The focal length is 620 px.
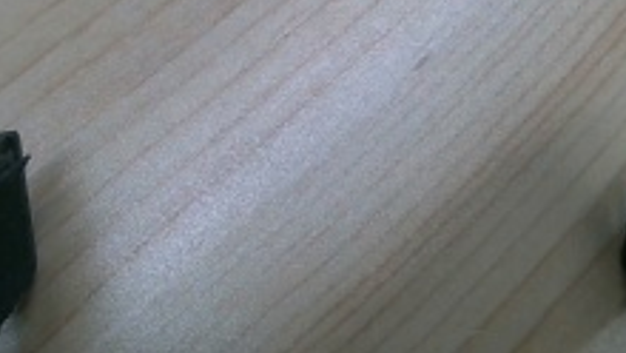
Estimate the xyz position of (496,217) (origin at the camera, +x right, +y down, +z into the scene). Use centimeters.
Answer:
(2.9, 0.6, 10.3)

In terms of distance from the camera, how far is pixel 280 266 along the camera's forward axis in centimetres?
9.9

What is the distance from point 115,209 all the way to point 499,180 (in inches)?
2.47

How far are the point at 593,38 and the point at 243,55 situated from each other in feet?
0.201

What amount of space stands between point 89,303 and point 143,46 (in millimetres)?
43

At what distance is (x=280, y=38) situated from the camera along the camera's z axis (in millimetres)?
106

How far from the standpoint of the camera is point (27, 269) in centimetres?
9.0

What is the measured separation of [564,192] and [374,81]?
36mm

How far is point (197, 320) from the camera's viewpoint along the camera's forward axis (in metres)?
0.096

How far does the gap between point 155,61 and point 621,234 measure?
8.2 centimetres

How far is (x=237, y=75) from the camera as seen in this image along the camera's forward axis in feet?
0.342

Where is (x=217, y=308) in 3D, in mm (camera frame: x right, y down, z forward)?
(-15, 20, 97)

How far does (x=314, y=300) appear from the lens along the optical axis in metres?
0.098

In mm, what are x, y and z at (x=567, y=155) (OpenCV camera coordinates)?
(42, -4, 106)

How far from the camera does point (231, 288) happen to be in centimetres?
9.7

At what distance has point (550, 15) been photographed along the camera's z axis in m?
0.111

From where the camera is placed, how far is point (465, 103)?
10.6 centimetres

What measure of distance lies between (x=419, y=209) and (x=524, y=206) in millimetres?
17
